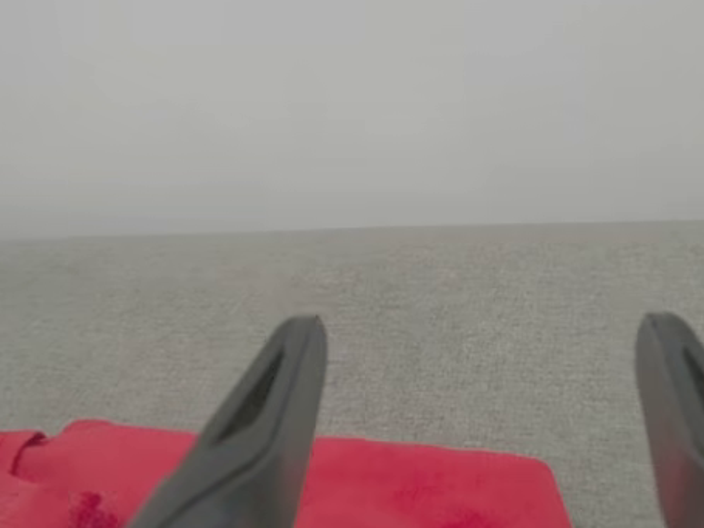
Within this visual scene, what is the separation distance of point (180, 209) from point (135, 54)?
5.50 inches

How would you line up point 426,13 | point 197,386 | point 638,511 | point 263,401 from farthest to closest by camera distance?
point 426,13 → point 197,386 → point 638,511 → point 263,401

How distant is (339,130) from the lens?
628 millimetres

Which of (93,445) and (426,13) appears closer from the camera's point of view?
(93,445)

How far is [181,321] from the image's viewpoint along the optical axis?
400mm

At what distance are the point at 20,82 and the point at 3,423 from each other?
0.39m

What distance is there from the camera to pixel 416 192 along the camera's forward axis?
64.5 centimetres

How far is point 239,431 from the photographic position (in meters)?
0.09

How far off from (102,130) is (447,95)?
0.29m

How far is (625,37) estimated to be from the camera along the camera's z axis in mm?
539

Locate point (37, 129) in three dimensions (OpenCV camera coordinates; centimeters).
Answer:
(-26.0, -11.4, 67.4)

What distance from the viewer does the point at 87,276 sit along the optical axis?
1.537 ft

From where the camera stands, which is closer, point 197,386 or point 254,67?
point 197,386

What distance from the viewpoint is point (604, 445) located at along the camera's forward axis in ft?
0.89

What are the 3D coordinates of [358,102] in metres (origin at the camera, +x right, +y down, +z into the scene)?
(0.005, -0.129, 0.611)

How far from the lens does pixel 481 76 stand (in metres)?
0.58

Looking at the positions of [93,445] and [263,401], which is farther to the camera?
[93,445]

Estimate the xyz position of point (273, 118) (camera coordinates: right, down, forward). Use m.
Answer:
(-0.063, -0.119, 0.632)

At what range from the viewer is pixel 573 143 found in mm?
592

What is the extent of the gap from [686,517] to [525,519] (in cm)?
16.4

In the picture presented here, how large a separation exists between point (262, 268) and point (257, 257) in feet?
0.05

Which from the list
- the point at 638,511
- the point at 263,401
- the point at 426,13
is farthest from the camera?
the point at 426,13

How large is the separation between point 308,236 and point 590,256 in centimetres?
17.0
